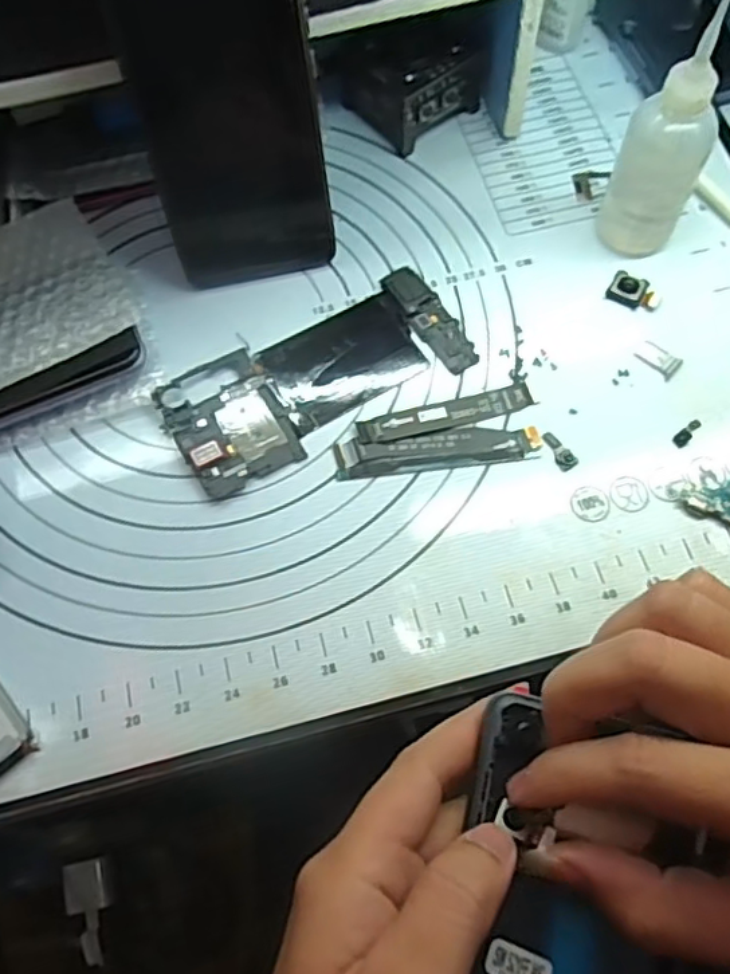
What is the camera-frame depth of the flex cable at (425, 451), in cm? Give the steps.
Edge pixels: (335, 460), (541, 440)
Physical size across the view ≈ 9.3 cm
Size in the image = √((541 - 335)² + (460 - 440)²) = 207 px
Focal length ≈ 760 px
Distance from the camera = focal length · physical size / size in the image = 760 · 9.3 / 207 = 34.1 cm
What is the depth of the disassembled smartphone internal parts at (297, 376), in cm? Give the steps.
Edge pixels: (180, 454), (451, 314)
Physical size across the view ≈ 14.3 cm
Size in the image = √((451 - 180)² + (454 - 314)²) = 305 px
Distance from the camera = focal length · physical size / size in the image = 760 · 14.3 / 305 = 35.6 cm
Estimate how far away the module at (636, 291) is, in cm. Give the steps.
Edge pixels: (610, 282), (659, 303)
Physical size across the view ≈ 2.7 cm
Size in the image = √((659 - 610)² + (303 - 282)²) = 53 px
Distance from the camera = focal length · physical size / size in the image = 760 · 2.7 / 53 = 38.7 cm
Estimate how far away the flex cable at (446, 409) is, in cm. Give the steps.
Edge pixels: (355, 436), (531, 395)
Physical size across the view ≈ 8.3 cm
Size in the image = √((531 - 355)² + (436 - 395)²) = 181 px
Distance from the camera = focal length · physical size / size in the image = 760 · 8.3 / 181 = 34.9 cm
